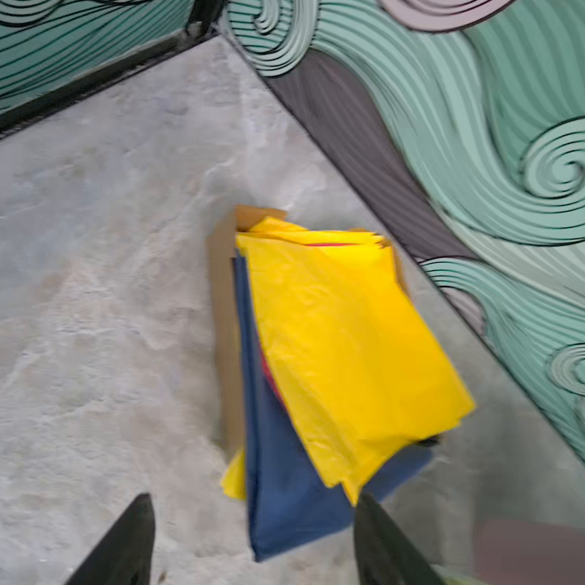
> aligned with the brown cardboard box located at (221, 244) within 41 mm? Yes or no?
Yes
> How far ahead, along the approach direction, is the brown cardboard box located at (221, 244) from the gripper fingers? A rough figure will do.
245 mm
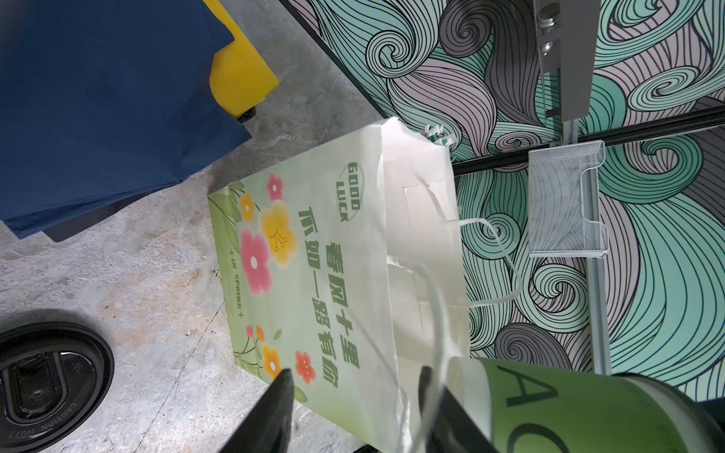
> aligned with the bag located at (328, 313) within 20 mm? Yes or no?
No
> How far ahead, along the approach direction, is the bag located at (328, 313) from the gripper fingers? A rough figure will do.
81 mm
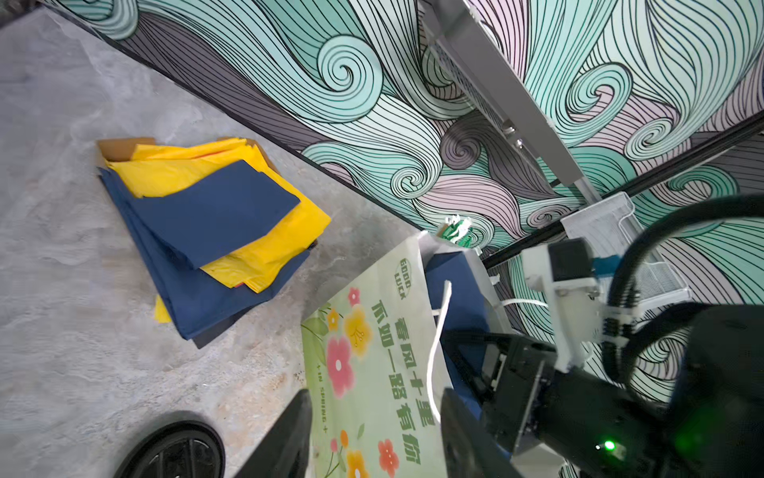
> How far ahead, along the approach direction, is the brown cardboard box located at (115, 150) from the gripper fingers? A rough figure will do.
279 mm
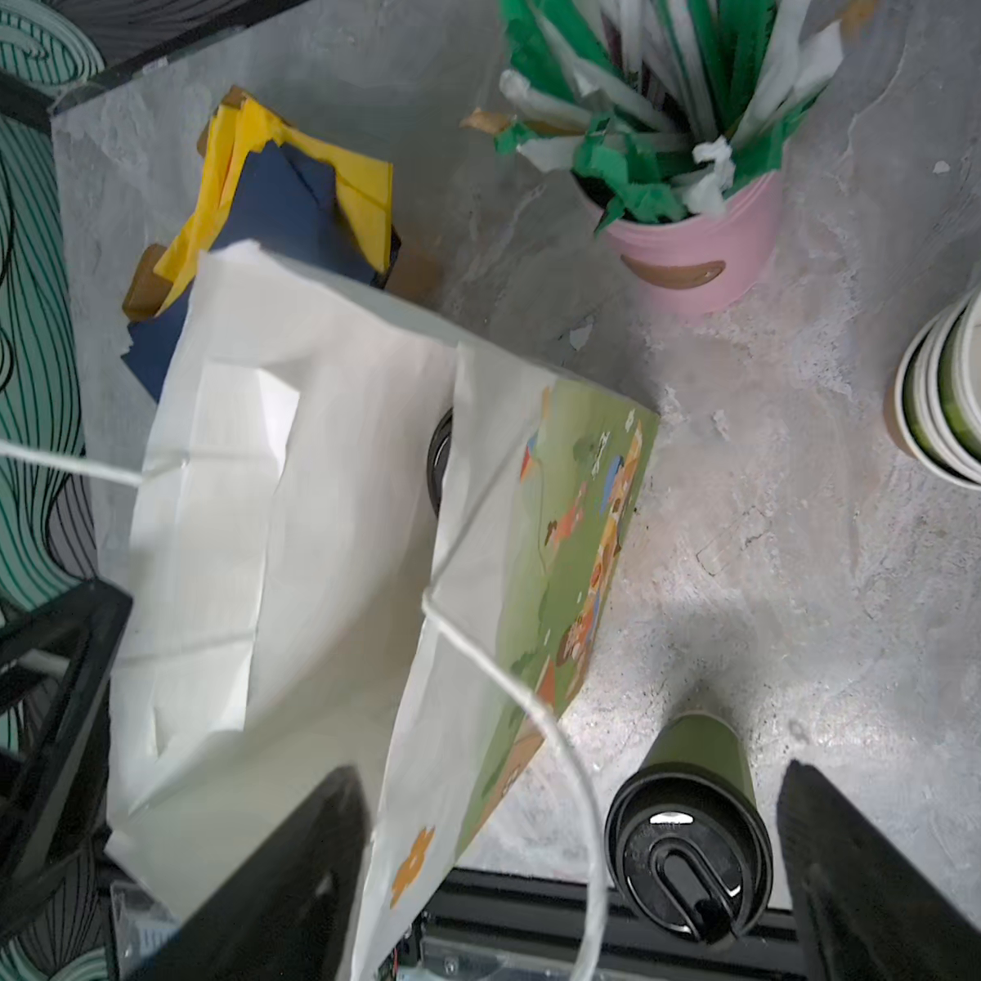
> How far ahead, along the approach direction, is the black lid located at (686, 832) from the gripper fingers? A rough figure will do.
115 mm
